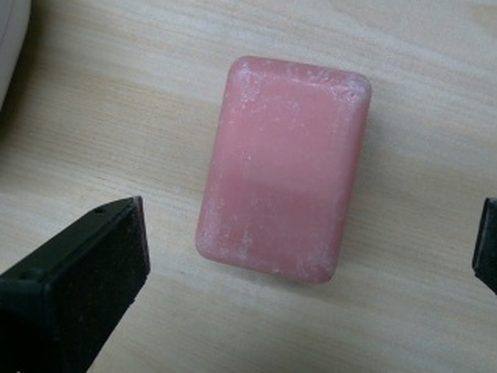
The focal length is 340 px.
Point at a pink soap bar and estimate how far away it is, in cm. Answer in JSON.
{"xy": [295, 104], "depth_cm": 11.7}
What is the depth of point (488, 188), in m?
0.14
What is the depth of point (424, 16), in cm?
14.0
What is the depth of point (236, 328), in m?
0.15
